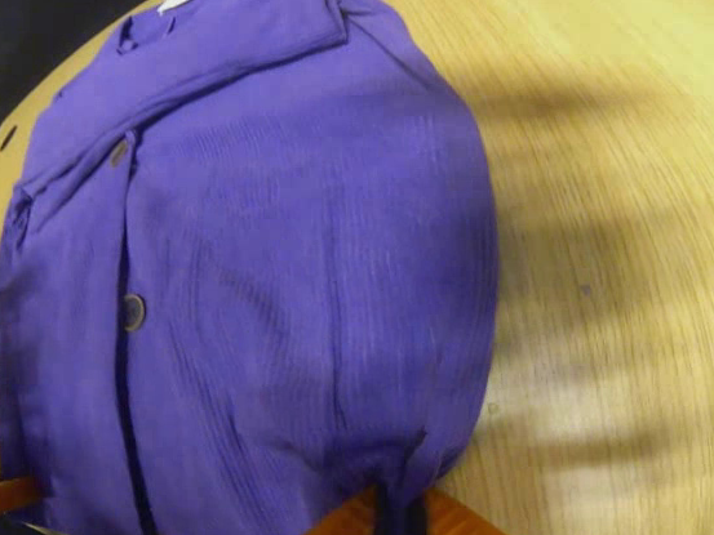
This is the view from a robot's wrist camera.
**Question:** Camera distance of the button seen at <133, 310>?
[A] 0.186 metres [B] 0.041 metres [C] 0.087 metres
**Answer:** [A] 0.186 metres

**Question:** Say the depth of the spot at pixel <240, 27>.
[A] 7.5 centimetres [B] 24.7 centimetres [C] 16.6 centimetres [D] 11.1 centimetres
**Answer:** [B] 24.7 centimetres

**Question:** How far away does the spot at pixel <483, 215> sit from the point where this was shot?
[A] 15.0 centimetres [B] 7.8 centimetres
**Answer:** [A] 15.0 centimetres

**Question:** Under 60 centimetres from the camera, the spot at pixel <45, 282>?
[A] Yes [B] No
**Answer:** [A] Yes

